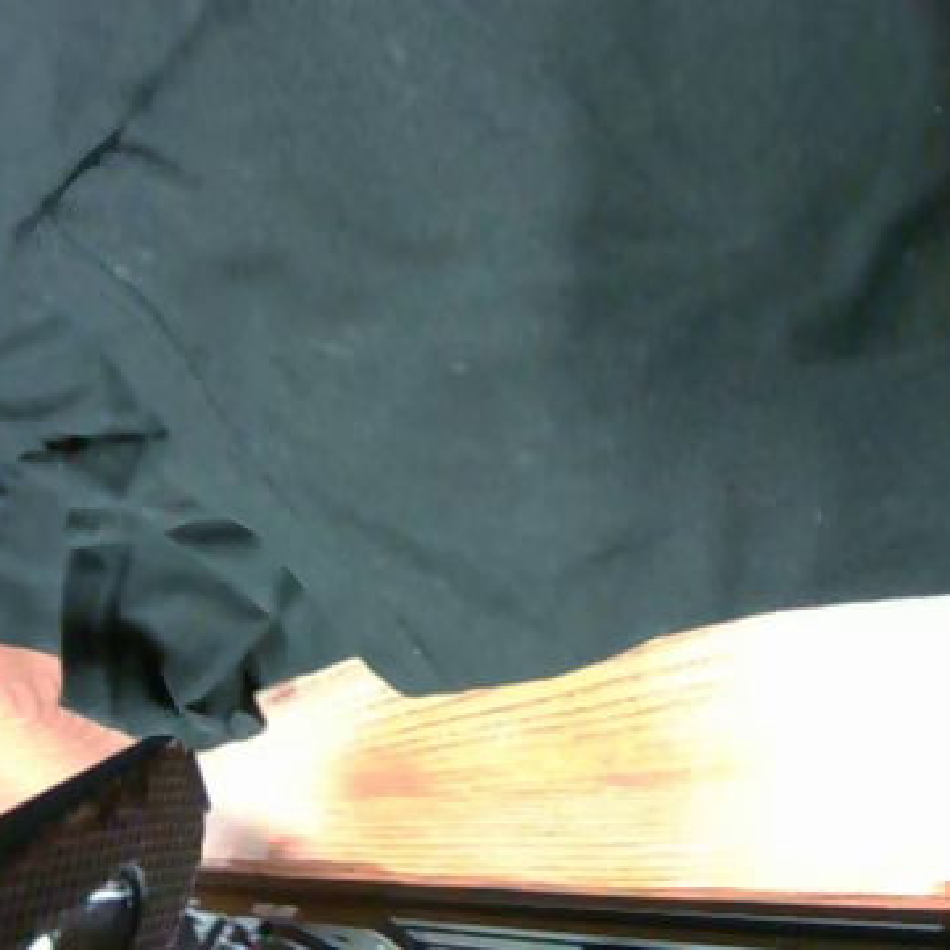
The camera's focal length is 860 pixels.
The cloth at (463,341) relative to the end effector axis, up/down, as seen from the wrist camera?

Up by 0.7 inches.

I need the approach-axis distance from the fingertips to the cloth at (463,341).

Approximately 4.5 inches.

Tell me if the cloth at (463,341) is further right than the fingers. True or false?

False.

